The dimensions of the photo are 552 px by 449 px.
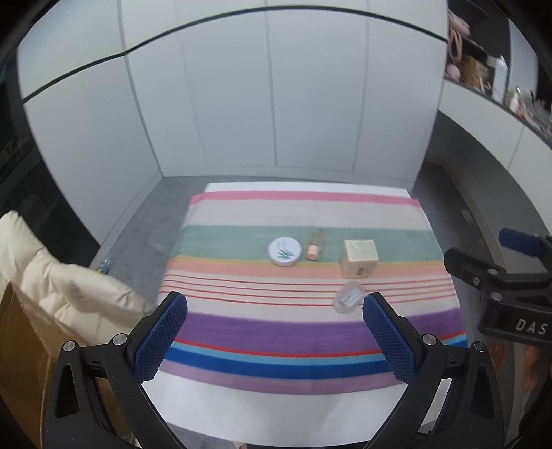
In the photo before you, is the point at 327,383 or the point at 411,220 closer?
the point at 327,383

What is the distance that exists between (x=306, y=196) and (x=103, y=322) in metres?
0.567

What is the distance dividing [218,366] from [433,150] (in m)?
2.119

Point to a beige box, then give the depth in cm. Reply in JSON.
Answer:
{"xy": [360, 258], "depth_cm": 30.6}

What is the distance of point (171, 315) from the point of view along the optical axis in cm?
8.7

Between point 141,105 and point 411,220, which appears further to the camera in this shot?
point 141,105

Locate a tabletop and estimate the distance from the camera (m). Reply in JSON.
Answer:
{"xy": [262, 408], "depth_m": 0.215}

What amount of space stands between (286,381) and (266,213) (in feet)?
1.079

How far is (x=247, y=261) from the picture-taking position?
1.236 ft

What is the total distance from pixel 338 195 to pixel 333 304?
274 mm

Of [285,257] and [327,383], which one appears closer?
[327,383]

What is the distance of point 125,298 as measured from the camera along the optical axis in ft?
0.931

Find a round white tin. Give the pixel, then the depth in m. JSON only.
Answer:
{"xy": [285, 251], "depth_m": 0.367}

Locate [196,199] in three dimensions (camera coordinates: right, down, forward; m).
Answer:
(-0.201, -0.087, 0.512)

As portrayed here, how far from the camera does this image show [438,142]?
1332 millimetres

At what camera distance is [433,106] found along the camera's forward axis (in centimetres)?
73.4

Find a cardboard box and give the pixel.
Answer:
(24,366)

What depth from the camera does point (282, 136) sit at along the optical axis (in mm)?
1105

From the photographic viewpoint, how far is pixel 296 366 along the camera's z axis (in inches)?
10.01

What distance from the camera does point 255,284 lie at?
345mm

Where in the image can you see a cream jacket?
(62, 294)

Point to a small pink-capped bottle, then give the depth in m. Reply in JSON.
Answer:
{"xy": [315, 244], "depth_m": 0.368}

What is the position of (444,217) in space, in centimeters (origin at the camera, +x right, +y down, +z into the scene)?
(109.2, -9.9, 103.8)
